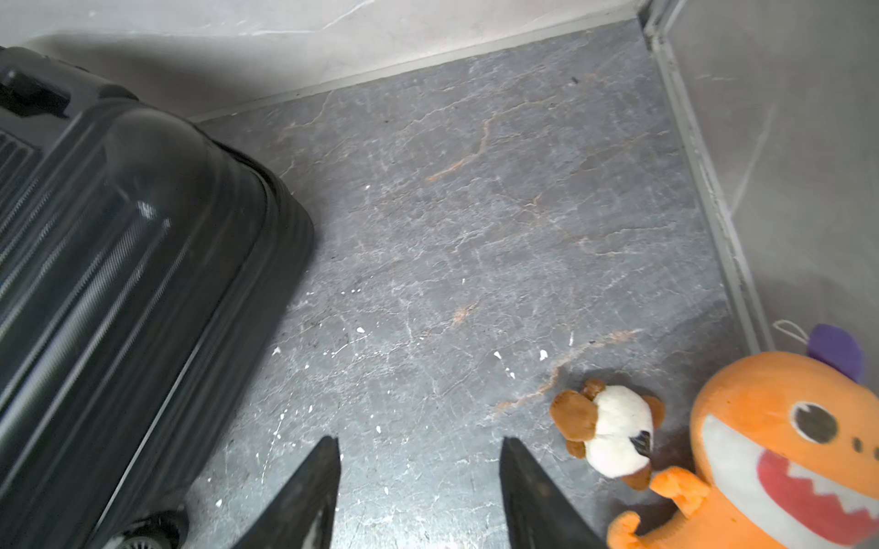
Pointing the fingers straight at the suitcase at pixel [157, 235] calls for a shift of 19.7 cm left and 1.2 cm up.
With respect to the gripper tips, the lateral displacement of the plush toy at pixel [605, 420] is 16.1 cm right.
For the fingertips to be even with the suitcase at pixel [157, 235], the arm must advance 14.8 cm.
The axial distance from the jaws to the plush toy at pixel [605, 420] is 13.2 cm.
